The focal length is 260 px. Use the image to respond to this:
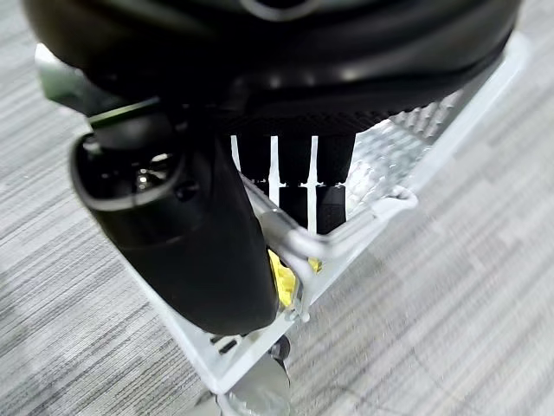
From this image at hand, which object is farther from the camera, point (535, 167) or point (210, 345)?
point (535, 167)

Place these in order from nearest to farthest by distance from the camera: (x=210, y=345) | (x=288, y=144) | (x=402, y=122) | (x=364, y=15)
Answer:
(x=364, y=15) < (x=288, y=144) < (x=210, y=345) < (x=402, y=122)

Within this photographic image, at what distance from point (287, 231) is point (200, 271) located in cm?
4.9

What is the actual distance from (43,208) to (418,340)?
3.404 ft

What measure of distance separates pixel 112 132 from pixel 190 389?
2.146ft

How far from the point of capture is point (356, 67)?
0.159 feet

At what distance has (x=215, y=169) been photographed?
6.1 centimetres

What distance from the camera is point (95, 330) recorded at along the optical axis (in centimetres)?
61.4

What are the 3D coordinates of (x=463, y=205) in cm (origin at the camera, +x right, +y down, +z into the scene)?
(48.4, -2.5, 67.3)

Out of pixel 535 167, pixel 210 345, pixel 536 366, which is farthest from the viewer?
pixel 535 167

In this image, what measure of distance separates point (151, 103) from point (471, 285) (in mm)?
745

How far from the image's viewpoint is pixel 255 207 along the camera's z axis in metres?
0.114

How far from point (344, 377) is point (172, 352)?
38.2 centimetres

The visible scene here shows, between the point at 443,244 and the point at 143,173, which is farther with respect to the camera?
the point at 443,244

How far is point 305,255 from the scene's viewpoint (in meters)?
0.113

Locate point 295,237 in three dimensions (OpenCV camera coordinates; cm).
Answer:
(0.8, 0.9, 11.1)

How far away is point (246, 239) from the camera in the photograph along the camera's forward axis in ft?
0.242

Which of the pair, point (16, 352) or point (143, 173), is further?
point (16, 352)

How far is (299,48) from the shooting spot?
1.81 inches

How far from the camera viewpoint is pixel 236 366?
9.67 inches

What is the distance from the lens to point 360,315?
0.591 m

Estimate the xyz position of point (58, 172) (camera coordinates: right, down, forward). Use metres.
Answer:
(-0.666, -0.133, 0.797)

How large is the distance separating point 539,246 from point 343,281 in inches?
18.97
